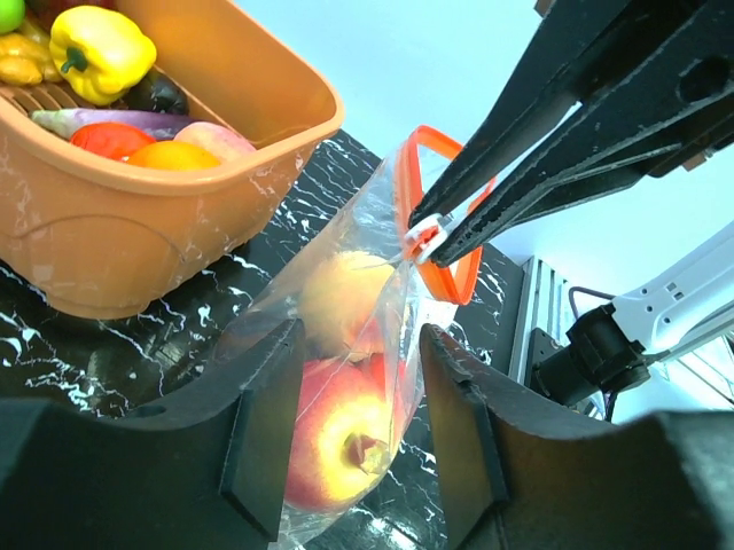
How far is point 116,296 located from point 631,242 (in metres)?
0.774

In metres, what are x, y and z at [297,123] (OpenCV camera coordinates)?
(-0.070, -0.153, 0.439)

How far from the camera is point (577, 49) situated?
10.8cm

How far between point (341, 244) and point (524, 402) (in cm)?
10.1

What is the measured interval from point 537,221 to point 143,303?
66.4 centimetres

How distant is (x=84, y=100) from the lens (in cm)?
43.3

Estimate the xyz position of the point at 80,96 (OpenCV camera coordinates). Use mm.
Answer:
(-281, -178, 432)

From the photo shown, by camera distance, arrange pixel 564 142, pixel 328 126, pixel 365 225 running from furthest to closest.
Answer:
pixel 328 126, pixel 365 225, pixel 564 142

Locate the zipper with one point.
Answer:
[453, 287]

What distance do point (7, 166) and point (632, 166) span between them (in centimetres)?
29.6

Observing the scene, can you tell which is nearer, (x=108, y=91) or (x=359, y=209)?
(x=359, y=209)

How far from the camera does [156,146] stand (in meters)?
0.287

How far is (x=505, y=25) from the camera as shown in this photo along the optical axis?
25.43 inches

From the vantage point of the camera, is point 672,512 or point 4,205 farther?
point 4,205

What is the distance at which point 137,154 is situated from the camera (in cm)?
28.3

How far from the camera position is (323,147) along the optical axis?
680mm

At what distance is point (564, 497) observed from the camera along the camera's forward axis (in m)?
0.052

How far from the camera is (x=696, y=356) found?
923 mm
